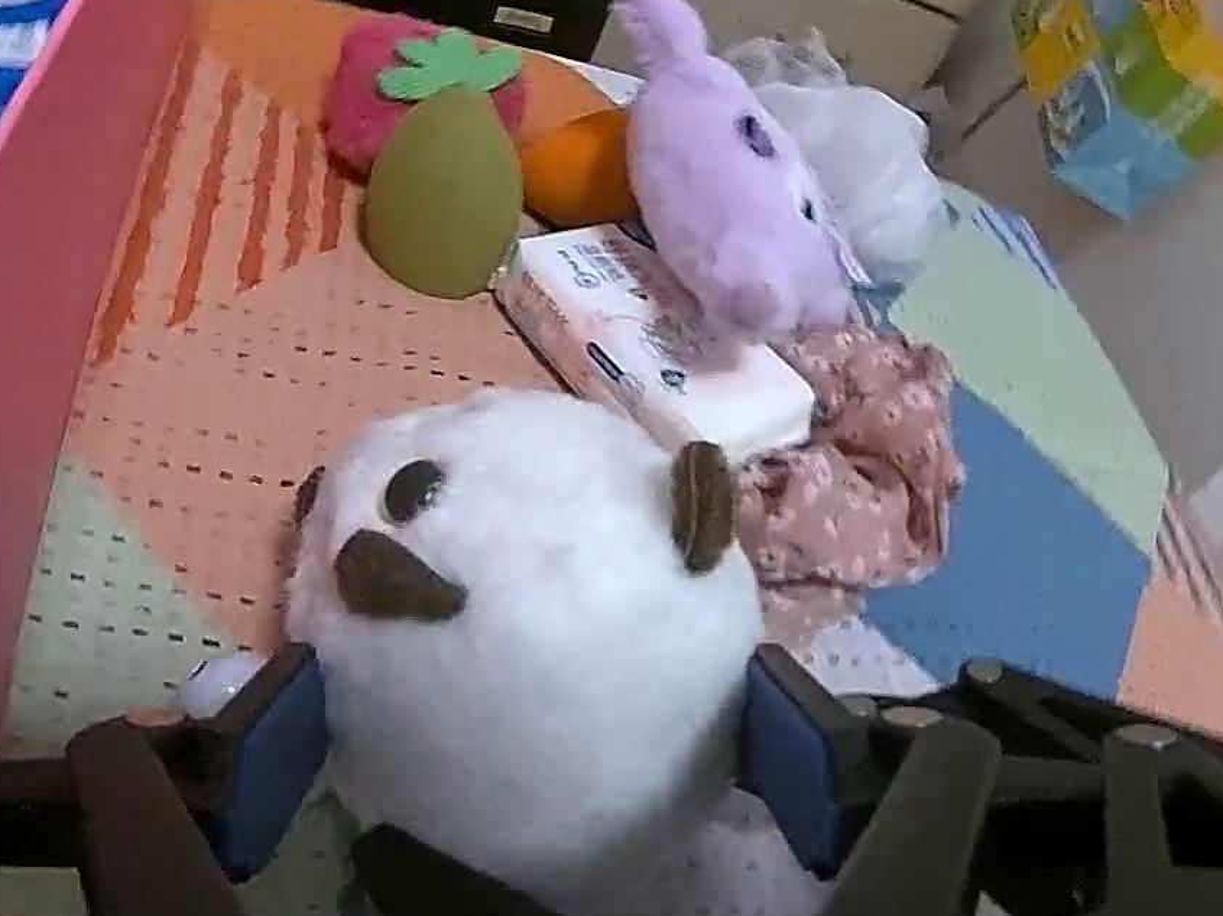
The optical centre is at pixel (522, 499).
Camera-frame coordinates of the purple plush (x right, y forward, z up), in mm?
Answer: (46, 237, 52)
